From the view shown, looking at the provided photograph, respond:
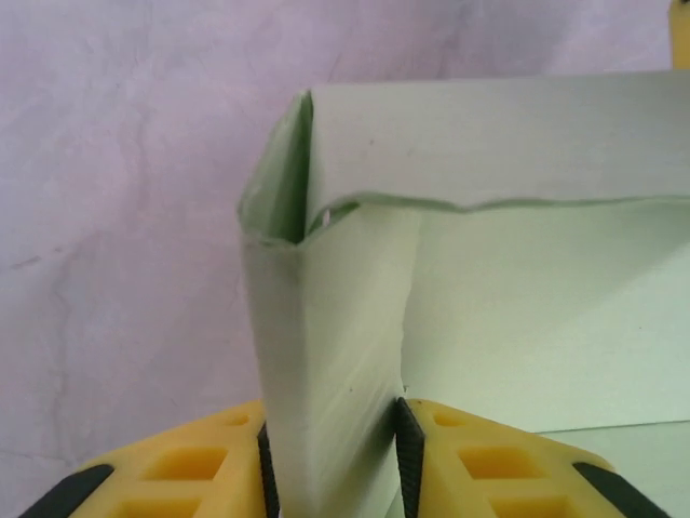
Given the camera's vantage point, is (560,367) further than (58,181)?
No

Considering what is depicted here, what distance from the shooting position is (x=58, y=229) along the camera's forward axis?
5.80 inches

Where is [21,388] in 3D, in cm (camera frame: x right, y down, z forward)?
(-10.5, 4.2, 13.4)

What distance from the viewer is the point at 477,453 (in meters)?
0.069

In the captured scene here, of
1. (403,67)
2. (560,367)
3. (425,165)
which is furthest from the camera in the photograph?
(403,67)

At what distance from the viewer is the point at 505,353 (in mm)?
118

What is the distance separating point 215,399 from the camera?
5.33 inches

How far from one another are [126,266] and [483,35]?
6.52 inches

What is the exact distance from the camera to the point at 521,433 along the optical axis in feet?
0.235

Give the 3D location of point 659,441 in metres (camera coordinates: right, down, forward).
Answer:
(0.101, 0.058, 0.136)

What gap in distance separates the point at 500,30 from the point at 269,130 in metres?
0.105

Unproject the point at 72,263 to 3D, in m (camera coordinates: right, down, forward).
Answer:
(-0.095, 0.001, 0.145)

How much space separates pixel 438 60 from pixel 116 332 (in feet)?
0.518

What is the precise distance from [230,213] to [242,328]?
41mm

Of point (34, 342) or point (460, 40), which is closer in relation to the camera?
point (34, 342)

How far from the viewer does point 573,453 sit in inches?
2.57

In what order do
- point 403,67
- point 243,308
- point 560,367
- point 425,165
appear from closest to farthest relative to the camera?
point 425,165
point 560,367
point 243,308
point 403,67

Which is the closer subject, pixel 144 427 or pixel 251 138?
pixel 144 427

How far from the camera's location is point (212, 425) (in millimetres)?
74

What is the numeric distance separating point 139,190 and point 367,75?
3.84 inches

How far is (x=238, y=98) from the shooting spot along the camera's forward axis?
163 mm

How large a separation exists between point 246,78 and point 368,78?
0.157ft

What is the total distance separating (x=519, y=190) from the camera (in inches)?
2.01
